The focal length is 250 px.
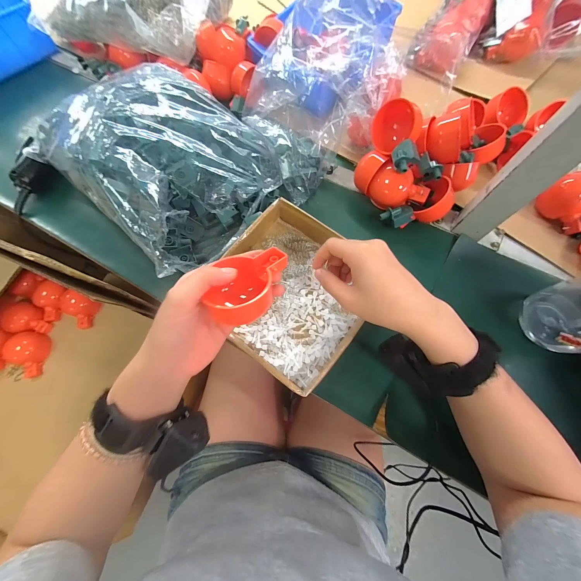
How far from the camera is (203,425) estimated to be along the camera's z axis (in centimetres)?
22.1

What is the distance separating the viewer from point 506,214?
1.038ft

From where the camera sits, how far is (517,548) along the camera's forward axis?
7.64 inches

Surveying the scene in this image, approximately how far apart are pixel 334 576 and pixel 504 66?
84.8 cm

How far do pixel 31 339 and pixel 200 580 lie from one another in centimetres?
52.3

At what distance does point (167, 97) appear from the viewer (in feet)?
1.14

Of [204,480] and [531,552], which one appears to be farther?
[204,480]

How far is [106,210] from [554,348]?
60.1 cm

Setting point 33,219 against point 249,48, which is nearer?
point 33,219

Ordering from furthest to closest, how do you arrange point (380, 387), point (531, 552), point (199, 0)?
point (199, 0)
point (380, 387)
point (531, 552)

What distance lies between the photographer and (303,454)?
448 mm

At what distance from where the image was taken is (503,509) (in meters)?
0.23

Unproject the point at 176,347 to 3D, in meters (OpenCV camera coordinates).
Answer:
(-0.092, 0.046, 0.201)

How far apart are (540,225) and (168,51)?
0.67 m

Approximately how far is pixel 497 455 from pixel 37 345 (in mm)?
711

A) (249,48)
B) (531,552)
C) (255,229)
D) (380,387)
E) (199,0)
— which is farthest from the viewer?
(249,48)

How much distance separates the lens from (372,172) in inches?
14.20

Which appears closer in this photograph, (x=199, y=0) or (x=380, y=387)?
(x=380, y=387)

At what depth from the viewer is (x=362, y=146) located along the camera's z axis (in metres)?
0.41

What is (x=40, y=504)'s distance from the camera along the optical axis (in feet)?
0.69

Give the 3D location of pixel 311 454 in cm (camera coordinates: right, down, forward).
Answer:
(3.7, 28.4, 43.3)

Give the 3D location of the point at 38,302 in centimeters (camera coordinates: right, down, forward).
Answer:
(-48.7, 2.3, 48.4)

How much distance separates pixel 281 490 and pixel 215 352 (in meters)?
0.25
